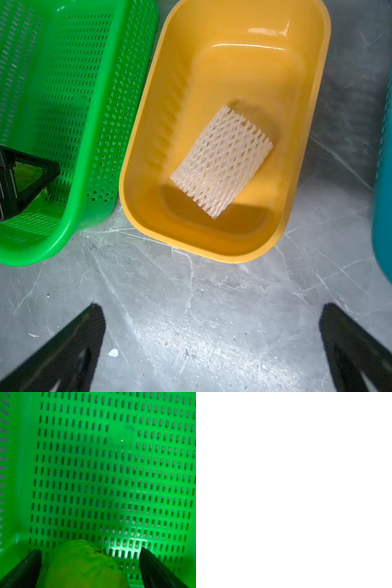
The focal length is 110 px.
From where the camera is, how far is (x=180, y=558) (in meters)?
0.130

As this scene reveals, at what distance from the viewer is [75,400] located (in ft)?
0.372

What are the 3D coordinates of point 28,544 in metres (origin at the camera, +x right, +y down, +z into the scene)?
(-0.074, 0.055, 0.119)

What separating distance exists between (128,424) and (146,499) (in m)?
0.075

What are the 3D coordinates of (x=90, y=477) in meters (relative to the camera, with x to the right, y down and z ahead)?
(-0.008, -0.013, 0.119)

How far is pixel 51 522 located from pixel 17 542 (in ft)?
0.137

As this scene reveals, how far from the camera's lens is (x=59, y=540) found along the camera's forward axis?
120 millimetres

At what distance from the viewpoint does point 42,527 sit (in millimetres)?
119

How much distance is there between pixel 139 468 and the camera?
0.122 m

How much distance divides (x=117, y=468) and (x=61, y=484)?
0.062 metres

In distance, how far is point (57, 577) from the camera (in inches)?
2.52

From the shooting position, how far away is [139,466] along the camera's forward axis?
4.78 inches

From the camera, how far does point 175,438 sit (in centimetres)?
12.2

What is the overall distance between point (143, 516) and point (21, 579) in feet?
0.368

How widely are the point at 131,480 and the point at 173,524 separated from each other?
6.3cm

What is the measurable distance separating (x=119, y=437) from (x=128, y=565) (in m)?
0.129

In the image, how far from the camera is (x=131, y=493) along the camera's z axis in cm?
12.3

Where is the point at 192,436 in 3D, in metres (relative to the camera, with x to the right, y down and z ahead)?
(0.097, -0.052, 0.123)
